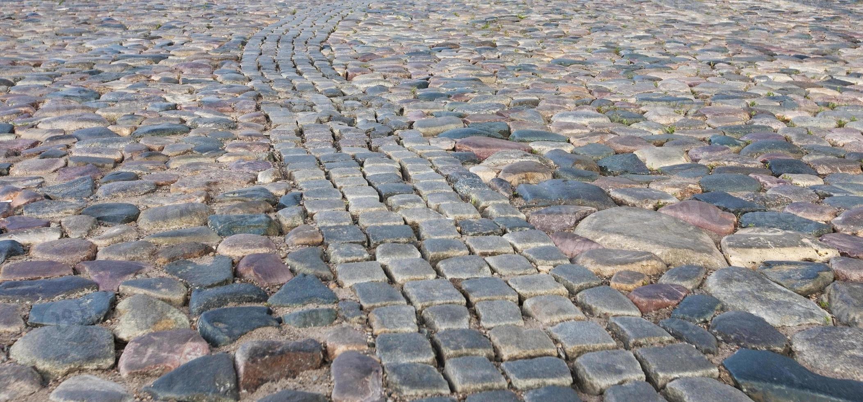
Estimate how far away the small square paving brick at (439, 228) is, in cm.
273.4
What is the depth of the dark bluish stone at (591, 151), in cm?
377.1
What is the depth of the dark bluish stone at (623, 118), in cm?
446.5
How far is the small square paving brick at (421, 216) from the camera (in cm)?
287.7
